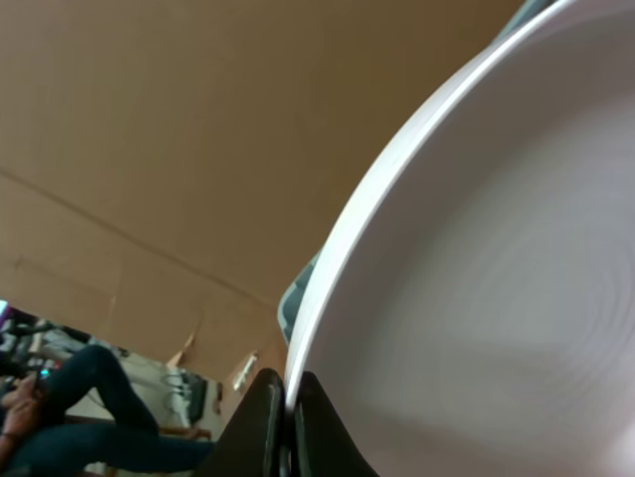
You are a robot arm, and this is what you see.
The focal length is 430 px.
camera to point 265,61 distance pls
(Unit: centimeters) ~46.8 cm
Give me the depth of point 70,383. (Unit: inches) ~65.2 in
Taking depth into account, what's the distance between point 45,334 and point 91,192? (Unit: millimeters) ~1961 mm
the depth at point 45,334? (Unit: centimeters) ~200.8 cm
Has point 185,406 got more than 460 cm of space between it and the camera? No
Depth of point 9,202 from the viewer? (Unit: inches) ~17.0 in
